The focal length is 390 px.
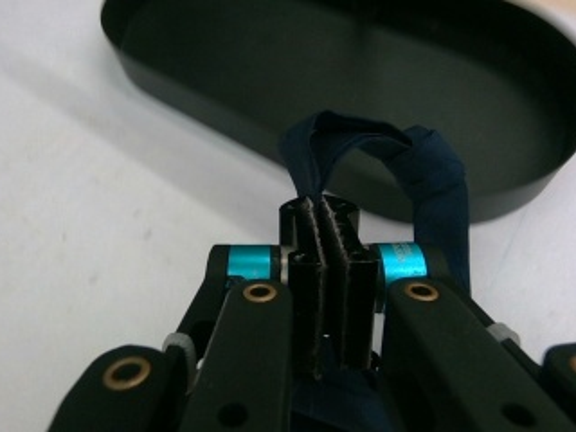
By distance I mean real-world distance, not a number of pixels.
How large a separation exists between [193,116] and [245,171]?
0.050 metres

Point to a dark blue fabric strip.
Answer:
(398, 166)

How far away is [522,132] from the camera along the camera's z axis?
215 millimetres

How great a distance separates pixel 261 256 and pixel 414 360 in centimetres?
4.0

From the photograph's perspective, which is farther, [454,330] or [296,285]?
[296,285]

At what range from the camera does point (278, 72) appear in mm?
248

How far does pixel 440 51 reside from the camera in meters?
0.252

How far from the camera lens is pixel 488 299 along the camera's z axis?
6.70 inches

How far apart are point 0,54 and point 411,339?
34.2 cm

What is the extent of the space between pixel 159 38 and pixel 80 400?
275 mm

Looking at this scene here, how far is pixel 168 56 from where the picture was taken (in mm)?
261

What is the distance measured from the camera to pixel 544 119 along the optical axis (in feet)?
0.720

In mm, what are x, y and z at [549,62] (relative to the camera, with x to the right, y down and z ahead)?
(146, -86, 222)

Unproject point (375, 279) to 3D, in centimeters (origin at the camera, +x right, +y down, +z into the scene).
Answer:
(1.8, 1.3, 8.2)

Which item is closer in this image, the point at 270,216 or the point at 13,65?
the point at 270,216

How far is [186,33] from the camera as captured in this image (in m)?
0.274

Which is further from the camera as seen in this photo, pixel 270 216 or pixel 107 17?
pixel 107 17

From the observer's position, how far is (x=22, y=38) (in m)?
0.285
